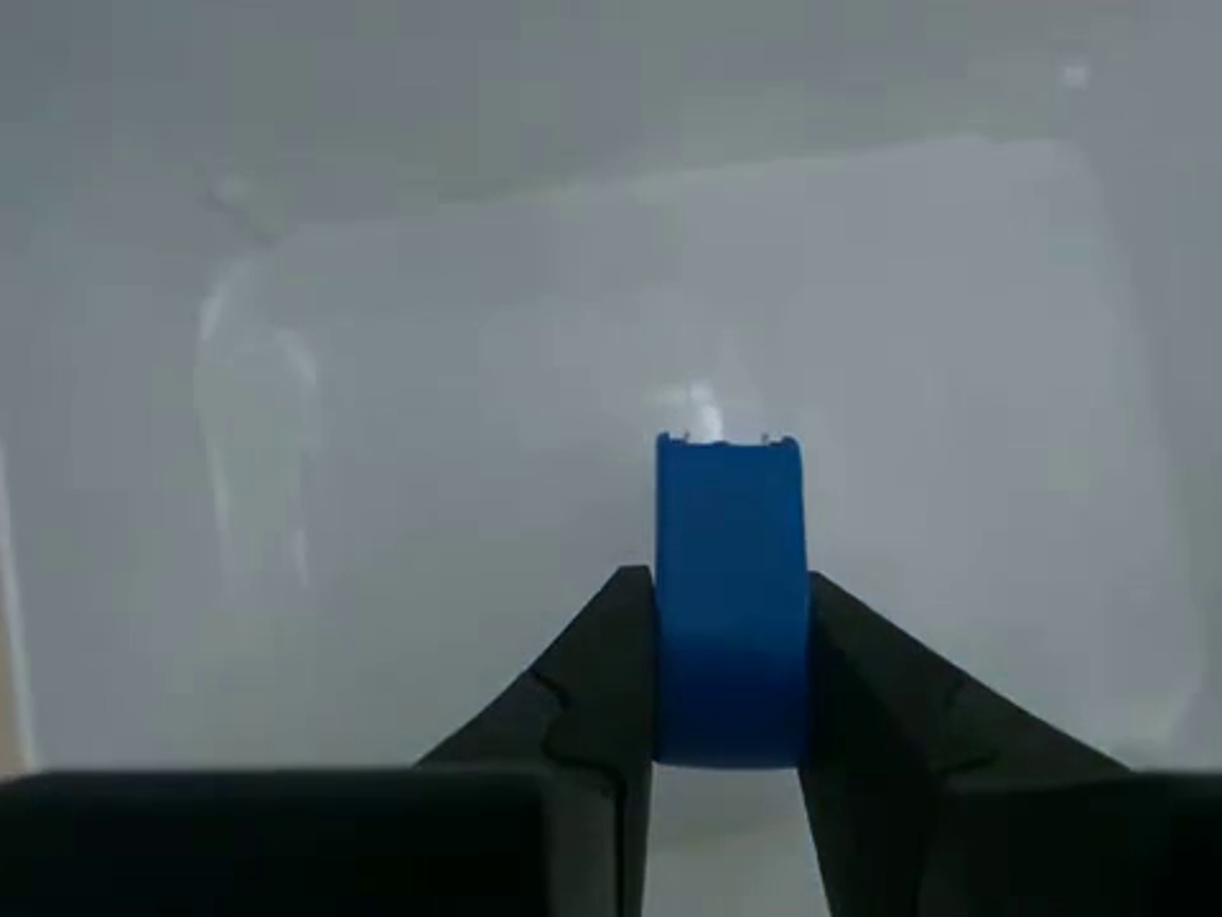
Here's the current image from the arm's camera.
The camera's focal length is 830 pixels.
Depth comparison between the white bin seen at (332,258) and the blue tape roll seen at (729,564): which is farther? Use a full sentence.
=> From the camera's viewpoint, the farther of the white bin seen at (332,258) and the blue tape roll seen at (729,564) is the white bin.
Please tell me how long the blue tape roll seen at (729,564) is. Roughly is fine. Use a full sentence.
=> The longest side of the blue tape roll seen at (729,564) is approximately 3 cm.
distance from the blue tape roll seen at (729,564) to the white bin seen at (332,258)? Roughly is fine. Use a full sentence.
=> Taking depth into account, the blue tape roll seen at (729,564) and the white bin seen at (332,258) are 10 cm apart.
